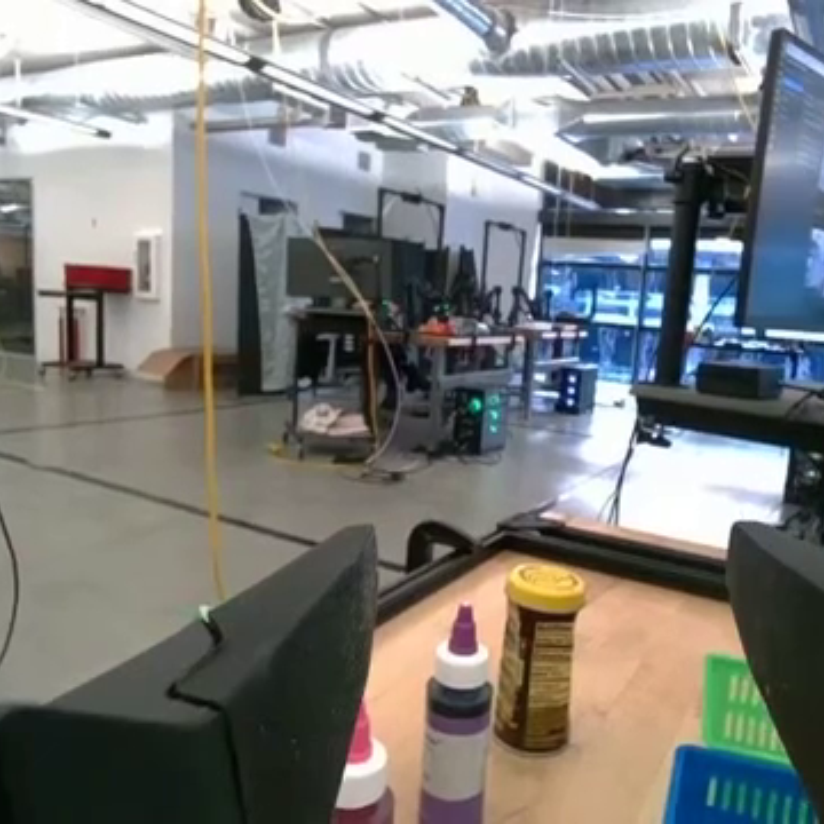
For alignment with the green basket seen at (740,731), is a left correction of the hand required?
No
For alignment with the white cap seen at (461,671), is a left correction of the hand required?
Yes
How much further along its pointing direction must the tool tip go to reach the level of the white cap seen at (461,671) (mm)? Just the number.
207
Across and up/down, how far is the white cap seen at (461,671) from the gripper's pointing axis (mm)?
left 20 / down 189
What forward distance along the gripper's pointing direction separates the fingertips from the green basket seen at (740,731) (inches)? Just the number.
9.4
